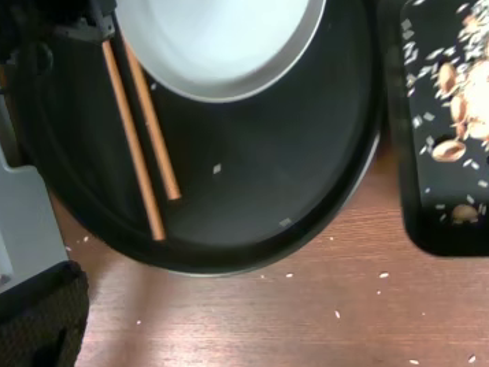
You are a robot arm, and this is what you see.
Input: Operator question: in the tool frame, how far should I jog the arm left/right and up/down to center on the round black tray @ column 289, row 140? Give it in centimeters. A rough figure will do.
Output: Left 1 centimetre; down 9 centimetres.
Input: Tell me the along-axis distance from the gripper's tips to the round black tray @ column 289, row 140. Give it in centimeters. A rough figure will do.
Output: About 25 centimetres.
